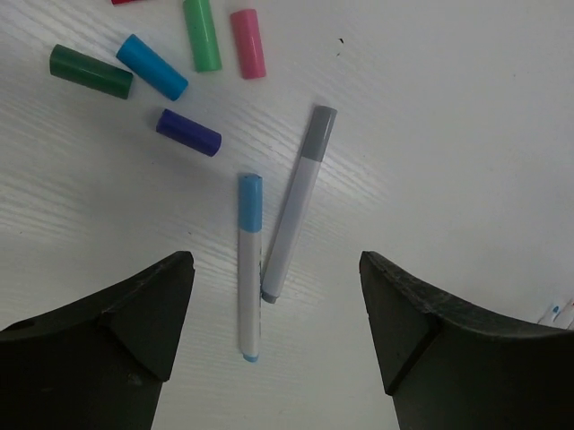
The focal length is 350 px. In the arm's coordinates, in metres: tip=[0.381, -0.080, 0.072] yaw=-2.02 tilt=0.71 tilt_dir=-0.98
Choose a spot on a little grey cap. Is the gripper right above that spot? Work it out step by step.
Little grey cap: pixel (324, 116)
Going straight down, the gripper lands at: (240, 222)
Offset right in the image: about 0.049 m
Offset up in the image: about 0.057 m
Image right, in the arm's axes = (cos(yaw), sin(yaw)) = (cos(-2.02), sin(-2.02)) = (-0.434, -0.901)
Image up, in the arm's axes = (-sin(yaw), cos(yaw)) = (0.901, -0.434)
Move = offset right * image right + offset up * image up = 0.049 * (-0.434, -0.901) + 0.057 * (0.901, -0.434) = (0.030, -0.069) m
Target = tip + move = (0.381, -0.080) + (0.030, -0.069) = (0.411, -0.149) m
Length of the move = sqrt(0.030^2 + (-0.069)^2) = 0.075 m
Lined up (within 0.02 m)? 0.075 >= 0.02, so no
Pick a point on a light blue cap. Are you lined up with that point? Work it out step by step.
Light blue cap: pixel (249, 183)
Going straight down, the gripper lands at: (240, 222)
Offset right in the image: about 0.006 m
Offset up in the image: about 0.023 m
Image right, in the arm's axes = (cos(yaw), sin(yaw)) = (cos(-2.02), sin(-2.02)) = (-0.434, -0.901)
Image up, in the arm's axes = (-sin(yaw), cos(yaw)) = (0.901, -0.434)
Move = offset right * image right + offset up * image up = 0.006 * (-0.434, -0.901) + 0.023 * (0.901, -0.434) = (0.018, -0.015) m
Target = tip + move = (0.381, -0.080) + (0.018, -0.015) = (0.399, -0.095) m
Length of the move = sqrt(0.018^2 + (-0.015)^2) = 0.023 m
Lined up (within 0.02 m)? 0.023 >= 0.02, so no
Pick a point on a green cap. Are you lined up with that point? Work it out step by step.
Green cap: pixel (73, 66)
Going straight down, the gripper lands at: (240, 222)
Offset right in the image: about -0.070 m
Offset up in the image: about 0.078 m
Image right, in the arm's axes = (cos(yaw), sin(yaw)) = (cos(-2.02), sin(-2.02)) = (-0.434, -0.901)
Image up, in the arm's axes = (-sin(yaw), cos(yaw)) = (0.901, -0.434)
Move = offset right * image right + offset up * image up = -0.070 * (-0.434, -0.901) + 0.078 * (0.901, -0.434) = (0.101, 0.029) m
Target = tip + move = (0.381, -0.080) + (0.101, 0.029) = (0.482, -0.051) m
Length of the move = sqrt(0.101^2 + 0.029^2) = 0.105 m
Lined up (within 0.02 m)? 0.105 >= 0.02, so no
